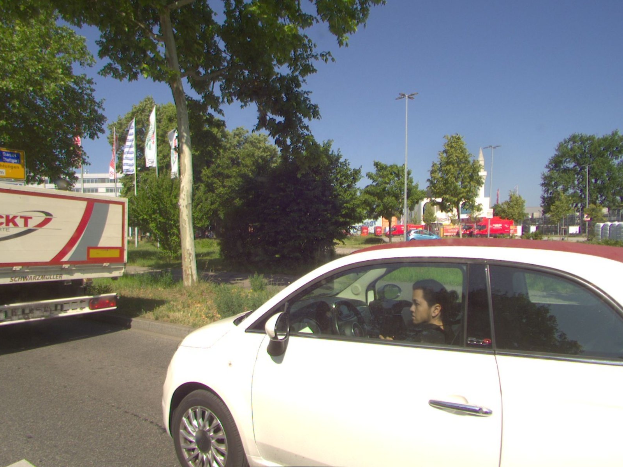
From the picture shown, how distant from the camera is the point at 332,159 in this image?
16.1 meters

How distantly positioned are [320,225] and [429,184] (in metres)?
8.93

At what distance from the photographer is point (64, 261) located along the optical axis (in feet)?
17.4

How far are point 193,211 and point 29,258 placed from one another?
3.97 m

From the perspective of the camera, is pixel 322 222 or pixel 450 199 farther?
pixel 450 199

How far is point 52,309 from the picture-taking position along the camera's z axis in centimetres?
539

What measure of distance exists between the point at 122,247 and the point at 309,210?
11.2 m

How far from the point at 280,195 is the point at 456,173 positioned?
31.5 ft

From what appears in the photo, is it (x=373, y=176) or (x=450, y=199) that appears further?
(x=373, y=176)

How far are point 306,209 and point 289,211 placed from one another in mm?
802

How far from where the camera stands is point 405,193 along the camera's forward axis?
33.3 meters

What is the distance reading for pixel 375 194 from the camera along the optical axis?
36.0 meters

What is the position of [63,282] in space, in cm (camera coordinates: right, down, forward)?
(-393, 75, 590)

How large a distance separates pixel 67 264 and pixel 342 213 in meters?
11.7

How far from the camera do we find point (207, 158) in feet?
42.7

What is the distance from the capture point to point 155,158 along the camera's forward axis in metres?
32.3

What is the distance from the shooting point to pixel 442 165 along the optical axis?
20713mm

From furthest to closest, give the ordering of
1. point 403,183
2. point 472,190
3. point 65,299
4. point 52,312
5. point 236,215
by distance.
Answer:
point 403,183, point 472,190, point 236,215, point 65,299, point 52,312

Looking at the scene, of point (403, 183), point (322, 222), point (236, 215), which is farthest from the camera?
point (403, 183)

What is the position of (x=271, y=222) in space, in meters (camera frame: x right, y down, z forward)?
(-1.64, -0.44, 15.45)

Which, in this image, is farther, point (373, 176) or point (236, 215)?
point (373, 176)

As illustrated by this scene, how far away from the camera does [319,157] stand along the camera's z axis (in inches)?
430

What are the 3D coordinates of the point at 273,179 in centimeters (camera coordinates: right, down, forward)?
(-148, -200, 1475)
